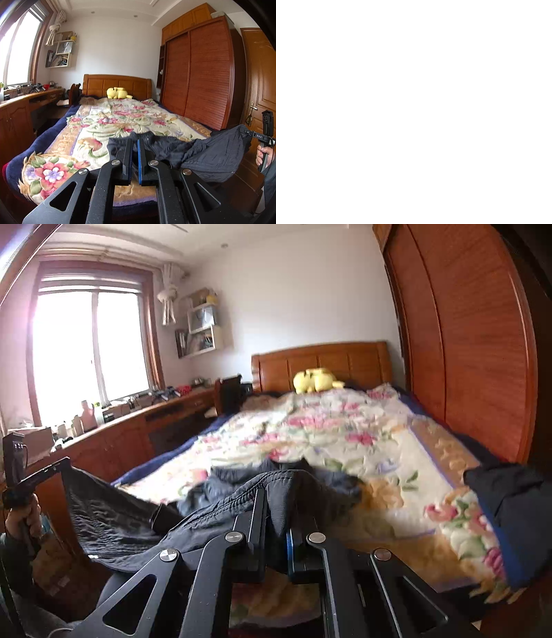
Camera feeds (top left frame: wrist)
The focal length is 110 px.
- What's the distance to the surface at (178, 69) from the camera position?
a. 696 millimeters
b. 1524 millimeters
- b
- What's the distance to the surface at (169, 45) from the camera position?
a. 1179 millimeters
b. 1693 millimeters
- b
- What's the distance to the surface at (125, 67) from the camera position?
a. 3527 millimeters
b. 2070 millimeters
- b
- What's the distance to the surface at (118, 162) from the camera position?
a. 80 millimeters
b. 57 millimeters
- a
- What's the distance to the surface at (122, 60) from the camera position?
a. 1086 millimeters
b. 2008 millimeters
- b
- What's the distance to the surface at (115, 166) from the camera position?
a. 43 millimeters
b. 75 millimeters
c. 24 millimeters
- b
